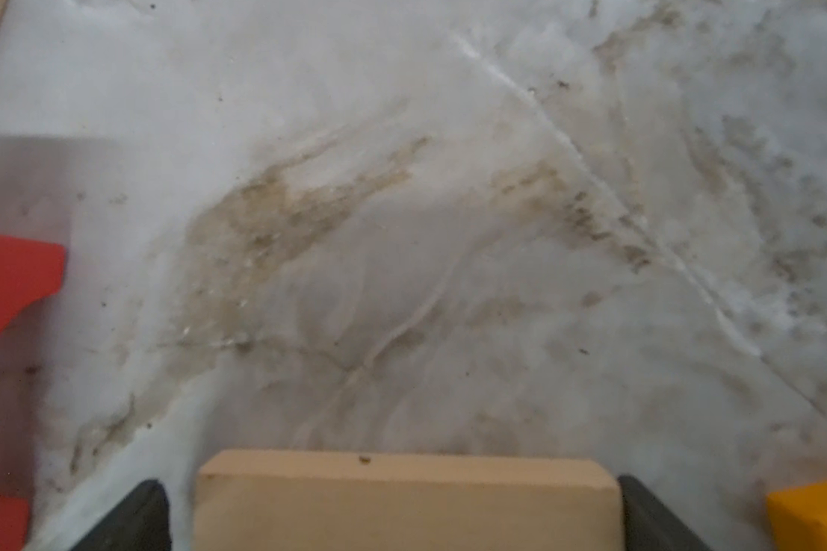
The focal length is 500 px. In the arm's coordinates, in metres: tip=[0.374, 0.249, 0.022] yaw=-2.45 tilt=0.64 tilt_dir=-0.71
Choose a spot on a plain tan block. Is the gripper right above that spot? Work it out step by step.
Plain tan block: pixel (341, 545)
Where the gripper would land: (382, 506)
Gap right in the picture ≈ -0.007 m
Gap up in the picture ≈ -0.003 m
Picture right, in the arm's axes = (cos(yaw), sin(yaw)) = (cos(-2.45), sin(-2.45)) = (-0.770, -0.638)
Picture up, in the arm's axes = (-sin(yaw), cos(yaw)) = (0.638, -0.770)
Move = gap right * picture right + gap up * picture up = -0.007 * (-0.770, -0.638) + (-0.003) * (0.638, -0.770) = (0.003, 0.007) m
Target = tip + move = (0.374, 0.249) + (0.003, 0.007) = (0.377, 0.256) m
Length of the move = sqrt(0.003^2 + 0.007^2) = 0.008 m
Lined up (within 0.02 m)? 0.008 < 0.02, so yes
